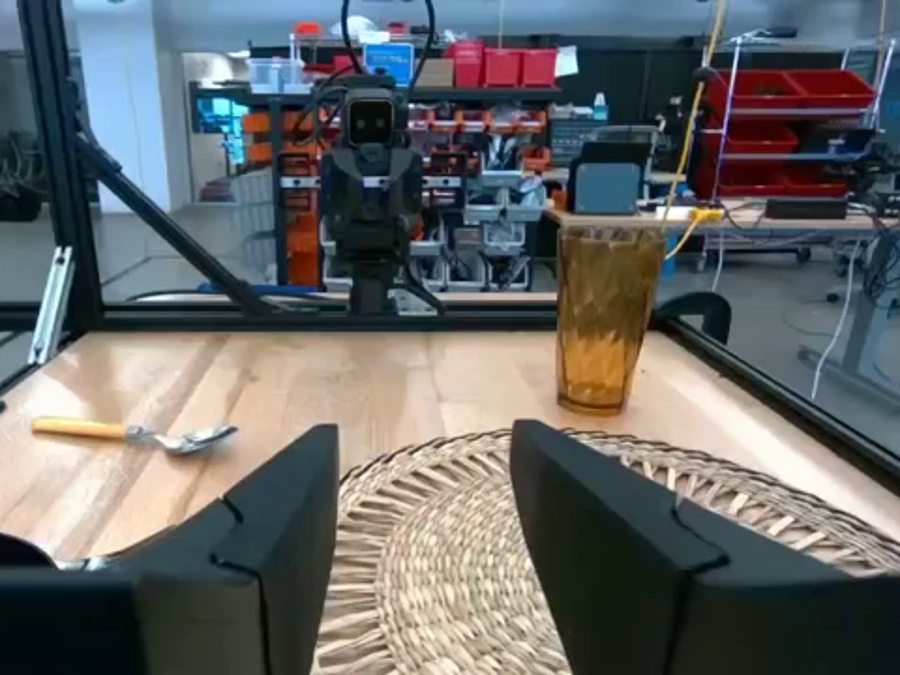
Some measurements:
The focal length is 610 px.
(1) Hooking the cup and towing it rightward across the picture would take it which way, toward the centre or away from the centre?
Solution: away from the centre
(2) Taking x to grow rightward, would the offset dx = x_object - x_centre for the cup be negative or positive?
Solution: positive
